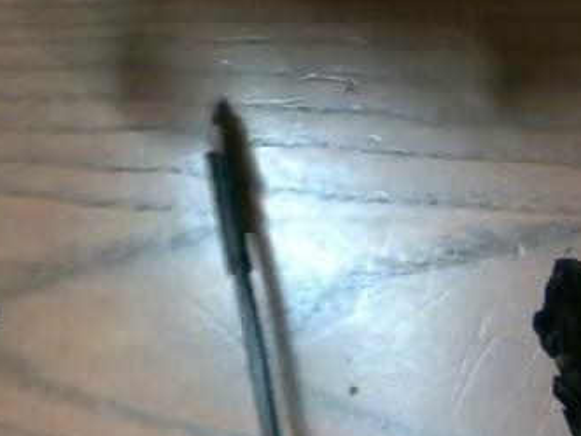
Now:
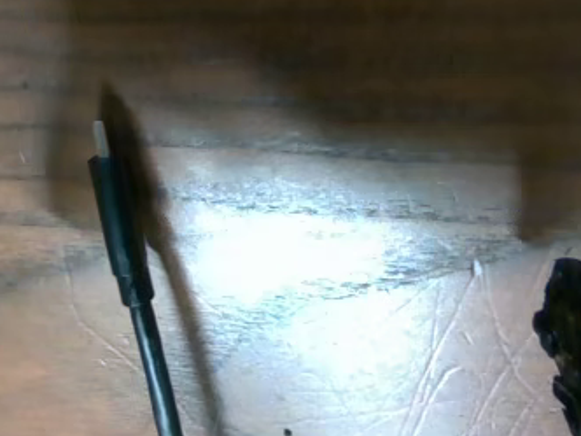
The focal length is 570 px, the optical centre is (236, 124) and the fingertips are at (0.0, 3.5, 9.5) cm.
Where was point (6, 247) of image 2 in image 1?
[120, 228]
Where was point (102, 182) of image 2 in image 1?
[218, 177]
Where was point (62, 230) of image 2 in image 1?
[169, 214]
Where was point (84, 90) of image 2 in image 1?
[200, 98]
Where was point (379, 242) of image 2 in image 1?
[439, 227]
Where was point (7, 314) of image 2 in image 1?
[115, 285]
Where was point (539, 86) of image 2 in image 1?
[575, 101]
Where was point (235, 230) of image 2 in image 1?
[318, 215]
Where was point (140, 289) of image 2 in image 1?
[240, 263]
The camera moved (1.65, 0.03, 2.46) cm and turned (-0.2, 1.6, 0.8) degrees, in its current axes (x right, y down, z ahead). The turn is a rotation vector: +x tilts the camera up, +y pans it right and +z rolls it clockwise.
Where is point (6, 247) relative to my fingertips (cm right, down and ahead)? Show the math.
Same point in image 1: (120, 228)
Lens distortion: small
Corrected for the turn = (120, 228) rotated by (0.2, -1.6, -0.8) degrees = (105, 228)
Shift in x = 105 - 6 = 99 px
Pixels from centre = 105 - 236 = -131 px
Depth = (focal length · move right - pixels from centre · move ahead) / shift = (570 · 1.65 - (-131) · 2.46) / 99 = (940.5 - (-322.26)) / 99 = 1262.76 / 99 = 12.8 cm
Right of the camera = (x - centre x) · depth / focal length = (6 - 236) · 12.8 / 570 = -5.2 cm
Down from the camera = (y - centre y) · depth / focal length = (247 - 124) · 12.8 / 570 = 2.8 cm
From the fingertips = (right, down, depth) - fingertips = (-5.2, 2.8, 12.8) - (0.0, 3.5, 9.5) = (-5.2, -0.7, 3.3) cm
Is that point where the fingertips would close? no
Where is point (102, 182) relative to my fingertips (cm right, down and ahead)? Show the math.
Same point in image 1: (218, 177)
Lens distortion: small
Corrected for the turn = (218, 177) rotated by (0.2, -1.6, -0.8) degrees = (203, 175)
Shift in x = 203 - 102 = 101 px
Pixels from centre = 203 - 236 = -33 px
Depth = (focal length · move right - pixels from centre · move ahead) / shift = (570 · 1.65 - (-33) · 2.46) / 101 = (940.5 - (-81.18)) / 101 = 1021.68 / 101 = 10.1 cm
Right of the camera = (x - centre x) · depth / focal length = (102 - 236) · 10.1 / 570 = -2.4 cm
Down from the camera = (y - centre y) · depth / focal length = (182 - 124) · 10.1 / 570 = 1.0 cm
From the fingertips = (right, down, depth) - fingertips = (-2.4, 1.0, 10.1) - (0.0, 3.5, 9.5) = (-2.4, -2.5, 0.6) cm
Is that point where the fingertips would close? no
